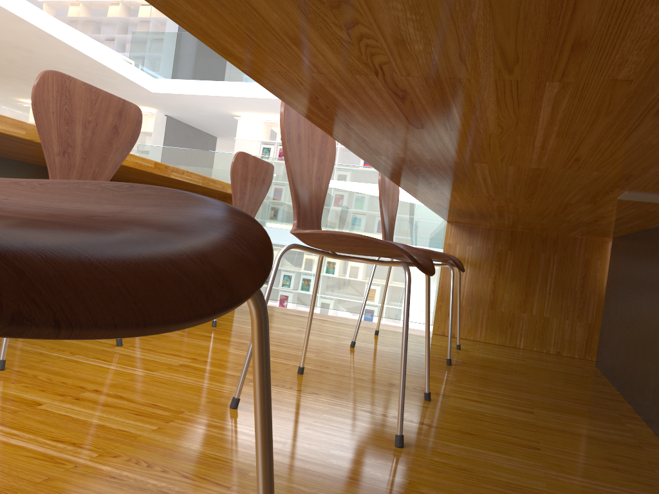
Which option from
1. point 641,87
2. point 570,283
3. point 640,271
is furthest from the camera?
point 570,283

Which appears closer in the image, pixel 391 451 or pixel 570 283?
pixel 391 451

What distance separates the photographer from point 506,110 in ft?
2.19

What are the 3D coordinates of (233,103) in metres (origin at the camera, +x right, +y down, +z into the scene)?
(-1.49, -2.22, 8.82)

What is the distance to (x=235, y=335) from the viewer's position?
2076 millimetres

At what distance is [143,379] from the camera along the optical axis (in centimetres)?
135

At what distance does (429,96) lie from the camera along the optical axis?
2.14 feet

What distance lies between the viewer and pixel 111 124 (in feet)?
4.96

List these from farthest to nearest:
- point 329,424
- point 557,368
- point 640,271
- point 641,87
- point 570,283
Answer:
1. point 570,283
2. point 557,368
3. point 640,271
4. point 329,424
5. point 641,87

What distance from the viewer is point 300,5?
1.46 feet

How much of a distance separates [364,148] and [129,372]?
82 centimetres

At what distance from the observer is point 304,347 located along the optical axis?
5.23 feet

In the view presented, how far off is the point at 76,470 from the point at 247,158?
1.61m

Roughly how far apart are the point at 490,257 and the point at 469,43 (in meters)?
2.38

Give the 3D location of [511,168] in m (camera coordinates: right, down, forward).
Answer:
(0.33, -0.14, 1.05)

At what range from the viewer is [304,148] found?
4.58ft

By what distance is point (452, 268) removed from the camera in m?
2.11

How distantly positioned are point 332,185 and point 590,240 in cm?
128

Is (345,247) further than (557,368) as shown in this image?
No

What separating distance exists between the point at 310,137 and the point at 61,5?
11.8 meters

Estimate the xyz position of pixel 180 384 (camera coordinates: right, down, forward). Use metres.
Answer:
(-0.35, 0.32, 1.35)

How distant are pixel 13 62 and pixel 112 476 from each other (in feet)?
30.3

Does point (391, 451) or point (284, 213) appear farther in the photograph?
point (284, 213)
